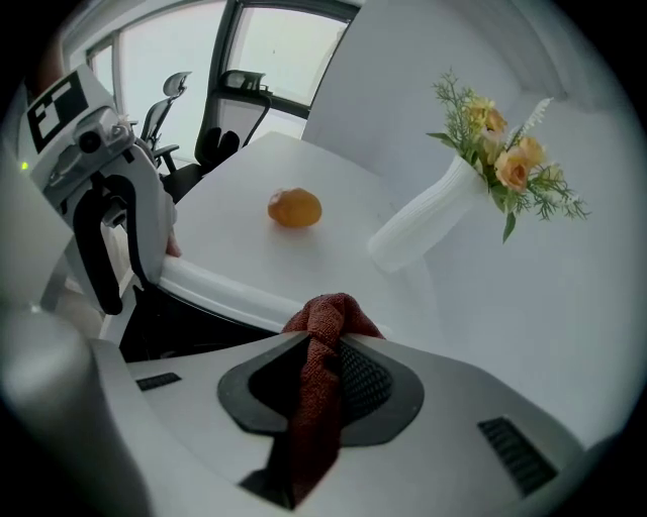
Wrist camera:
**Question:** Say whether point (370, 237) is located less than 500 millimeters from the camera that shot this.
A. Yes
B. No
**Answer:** A

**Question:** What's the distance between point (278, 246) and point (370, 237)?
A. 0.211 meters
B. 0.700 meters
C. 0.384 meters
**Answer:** A

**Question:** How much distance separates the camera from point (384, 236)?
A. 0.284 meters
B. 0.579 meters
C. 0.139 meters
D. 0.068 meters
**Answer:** A

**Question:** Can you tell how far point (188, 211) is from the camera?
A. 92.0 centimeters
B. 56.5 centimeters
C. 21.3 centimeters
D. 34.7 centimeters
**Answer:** C

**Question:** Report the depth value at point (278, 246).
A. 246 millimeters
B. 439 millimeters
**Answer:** A

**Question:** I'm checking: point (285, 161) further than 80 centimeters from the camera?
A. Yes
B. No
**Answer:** B

